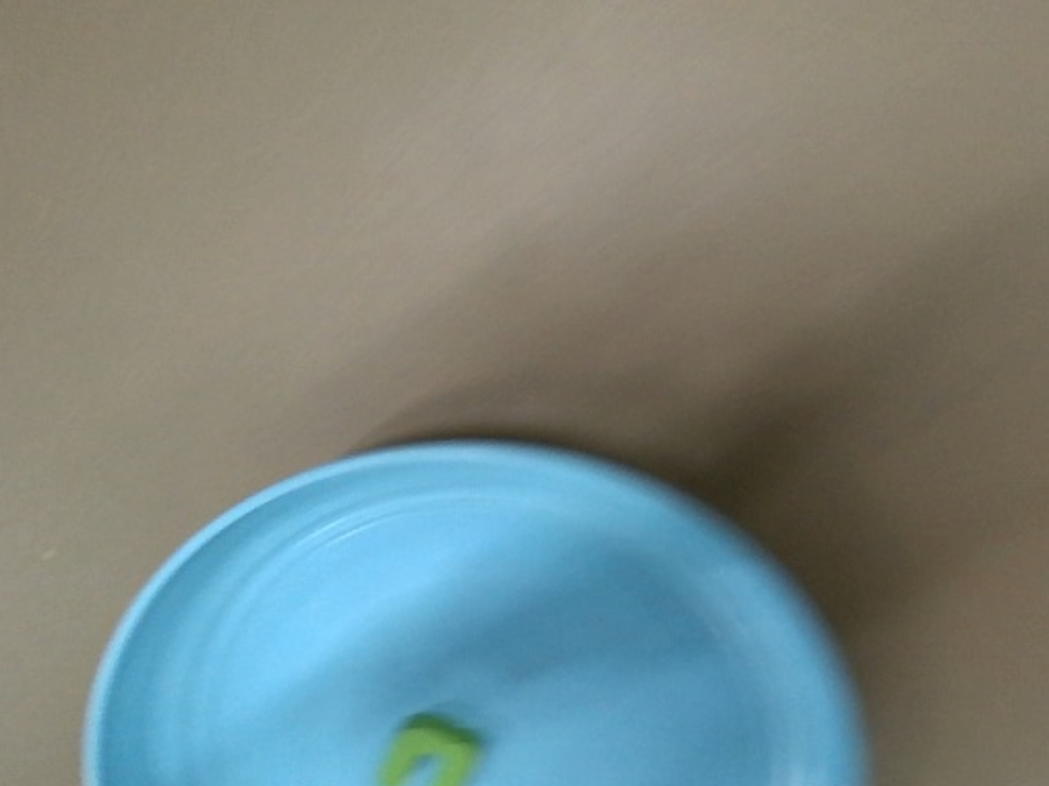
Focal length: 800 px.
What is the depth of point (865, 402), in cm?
20.1
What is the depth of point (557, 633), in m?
0.210
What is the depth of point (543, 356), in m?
0.195
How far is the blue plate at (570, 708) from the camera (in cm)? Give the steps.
Physical span ≈ 18.8 cm
Edge pixels: (87, 717), (857, 717)
Span in the image = 857 - 87 = 770 px
Distance = focal length * physical span / span in the image = 800 * 18.8 / 770 = 19.5 cm
